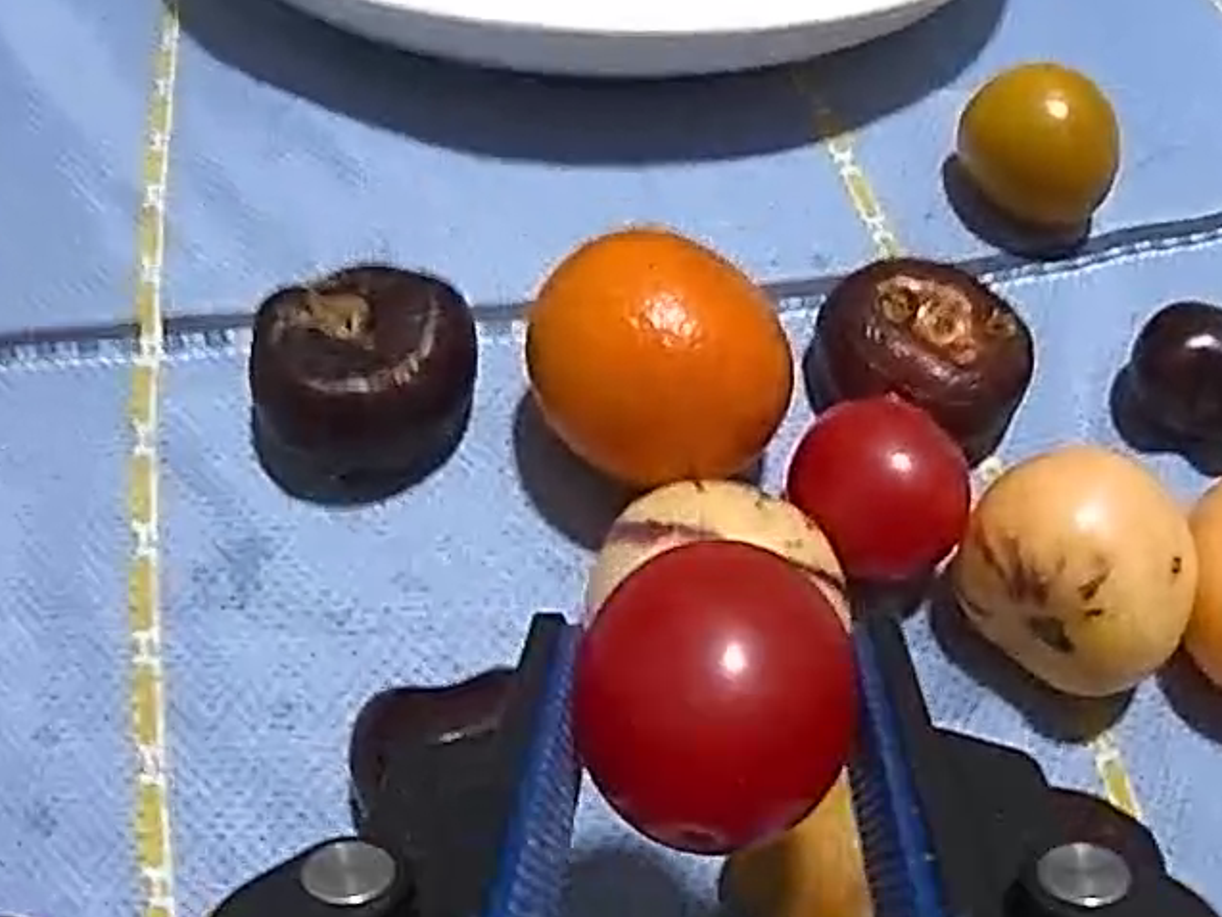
Input: Would you mind estimating how wide the red tomato at [710, 705] is?
Output: 2.8 cm
